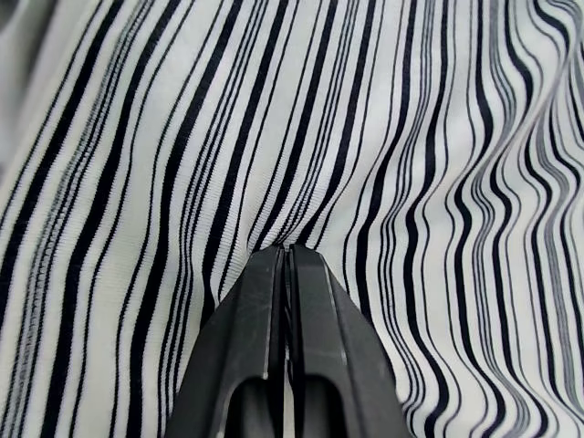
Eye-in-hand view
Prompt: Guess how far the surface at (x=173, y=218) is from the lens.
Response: The surface at (x=173, y=218) sits about 8.9cm away.

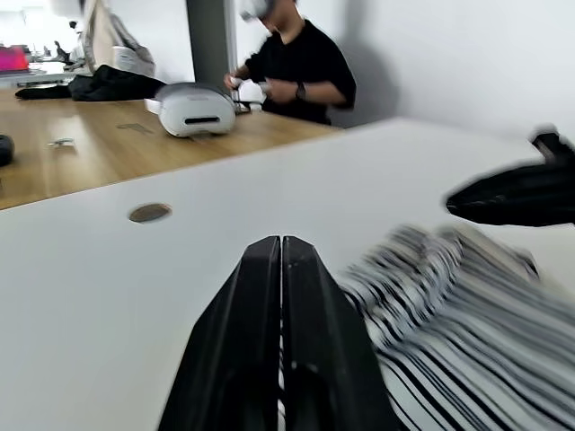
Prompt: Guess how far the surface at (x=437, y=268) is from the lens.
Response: The surface at (x=437, y=268) sits about 23.7cm away.

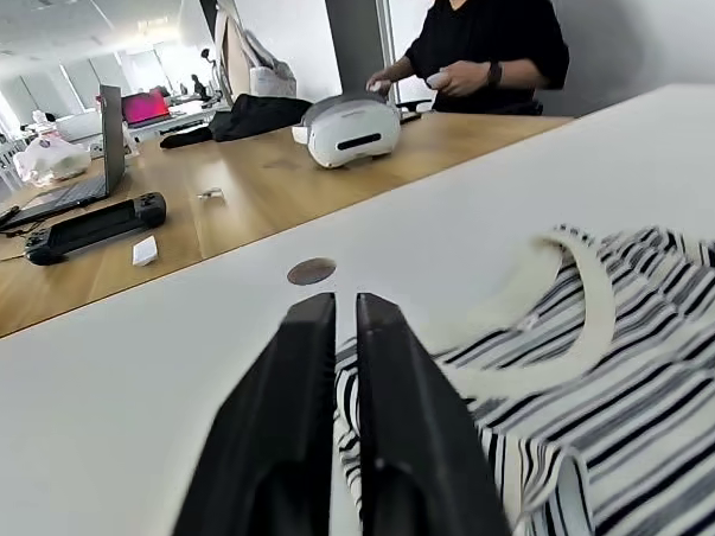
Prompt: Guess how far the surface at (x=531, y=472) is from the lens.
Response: The surface at (x=531, y=472) sits about 15.4cm away.

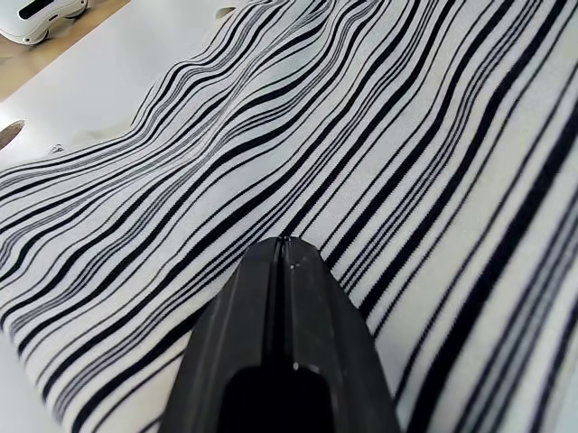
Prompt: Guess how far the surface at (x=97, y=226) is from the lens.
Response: The surface at (x=97, y=226) sits about 12.0cm away.

